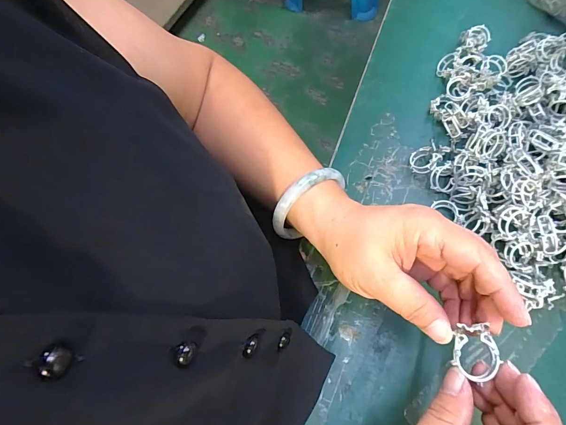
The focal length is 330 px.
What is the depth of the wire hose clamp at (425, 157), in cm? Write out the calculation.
Edge pixels: (410, 169), (445, 147)
Physical span ~ 3.9 cm
Span in pixels = sqrt((445 - 410)**2 + (169 - 147)**2) = 41 px
Distance from the camera = focal length * physical span / span in pixels = 330 * 3.9 / 41 = 31.4 cm
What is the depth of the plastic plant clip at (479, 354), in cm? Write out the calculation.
Edge pixels: (476, 323), (476, 384)
Physical span ~ 3.5 cm
Span in pixels = 384 - 323 = 61 px
Distance from the camera = focal length * physical span / span in pixels = 330 * 3.5 / 61 = 18.9 cm
